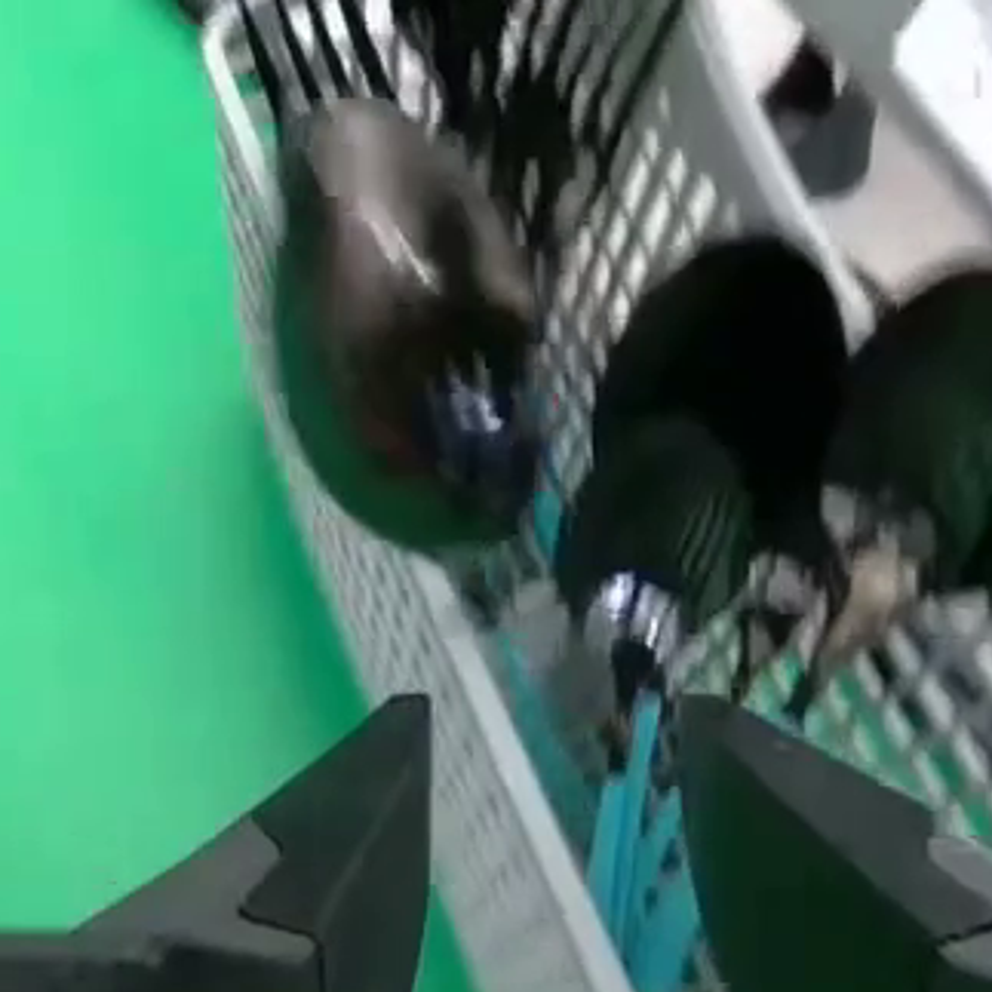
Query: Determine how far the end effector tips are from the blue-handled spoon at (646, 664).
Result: 4.9 cm
